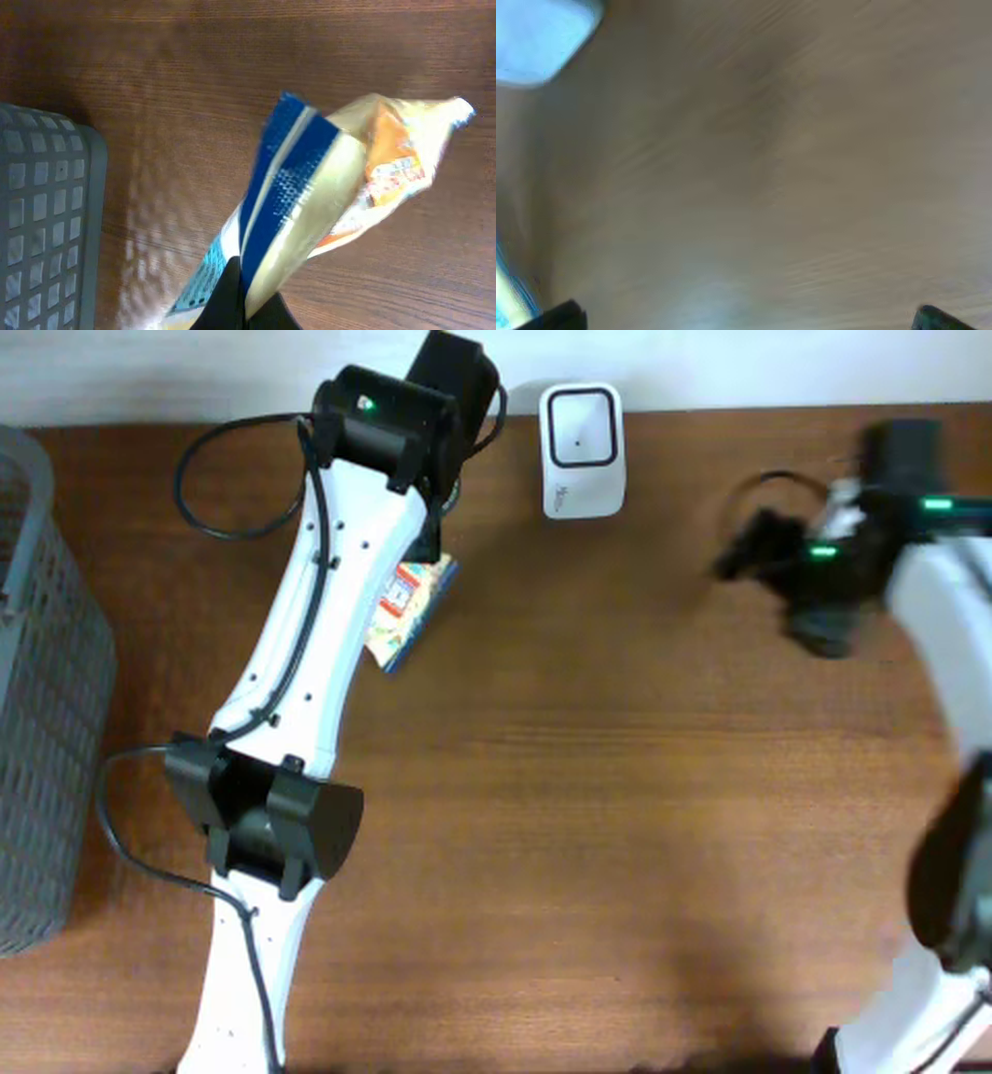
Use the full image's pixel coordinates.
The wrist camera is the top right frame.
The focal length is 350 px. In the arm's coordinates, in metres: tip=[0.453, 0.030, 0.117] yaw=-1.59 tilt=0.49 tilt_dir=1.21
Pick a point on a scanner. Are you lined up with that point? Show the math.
Scanner: pixel (508, 38)
Spot straight below the gripper: (846, 203)
Offset right in the picture ≈ -0.214 m
Offset up in the picture ≈ 0.095 m
Picture right, in the arm's axes = (cos(yaw), sin(yaw)) = (cos(-1.59), sin(-1.59)) = (-0.019, -1.000)
Picture up, in the arm's axes = (-sin(yaw), cos(yaw)) = (1.000, -0.019)
Move = offset right × picture right + offset up × picture up = -0.214 × (-0.019, -1.000) + 0.095 × (1.000, -0.019) = (0.099, 0.212) m
Goal = tip + move = (0.453, 0.030) + (0.099, 0.212) = (0.552, 0.242) m
Length of the move = √(0.099² + 0.212²) = 0.234 m
Lined up (within 0.02 m)? 0.234 ≥ 0.02, so no
